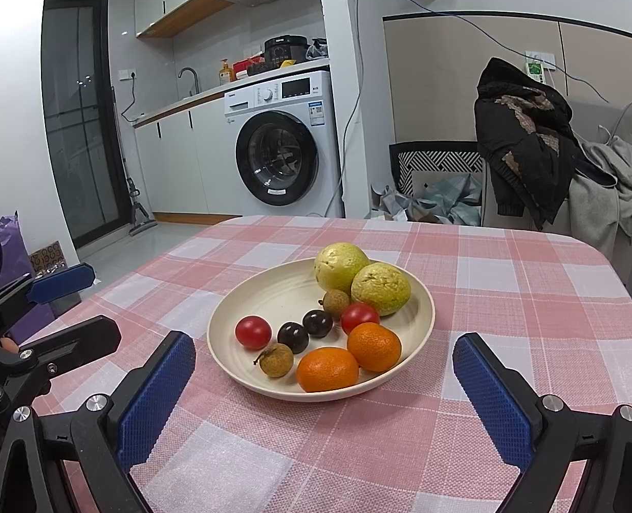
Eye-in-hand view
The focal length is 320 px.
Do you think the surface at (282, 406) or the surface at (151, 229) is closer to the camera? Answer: For the surface at (282, 406) versus the surface at (151, 229), closer to the camera is the surface at (282, 406).
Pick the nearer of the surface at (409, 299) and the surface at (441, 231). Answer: Weighing the surface at (409, 299) against the surface at (441, 231) for camera distance, the nearer is the surface at (409, 299).
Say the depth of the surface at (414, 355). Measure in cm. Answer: The distance between the lens and the surface at (414, 355) is 19.9 cm.
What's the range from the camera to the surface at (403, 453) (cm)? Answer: The scene depth at the surface at (403, 453) is 15.8 cm.
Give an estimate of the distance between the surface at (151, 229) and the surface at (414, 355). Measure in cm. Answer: The straight-line distance between the surface at (151, 229) and the surface at (414, 355) is 260.9 cm.
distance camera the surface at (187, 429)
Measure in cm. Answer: From the viewpoint of this photo, the surface at (187, 429) is 18.9 cm away.
